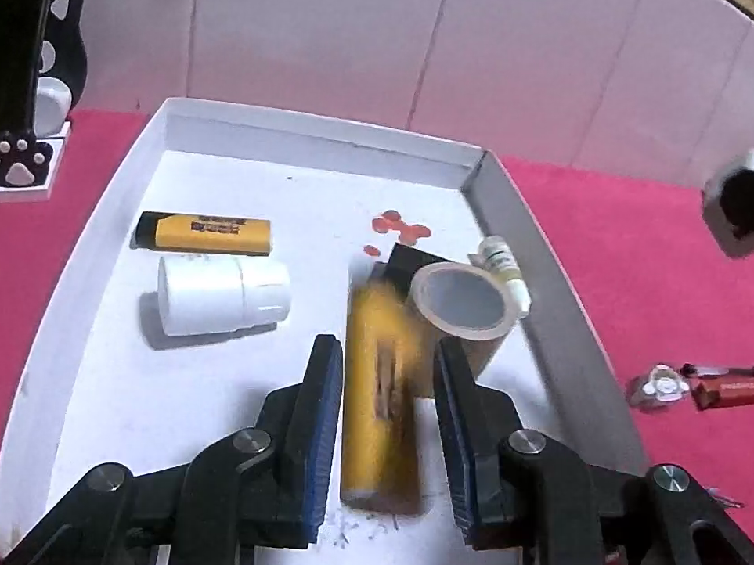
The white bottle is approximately 0.035 m in width.
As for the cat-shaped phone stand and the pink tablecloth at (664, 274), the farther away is the pink tablecloth.
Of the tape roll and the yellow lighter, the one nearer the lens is the tape roll.
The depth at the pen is 0.278 m.
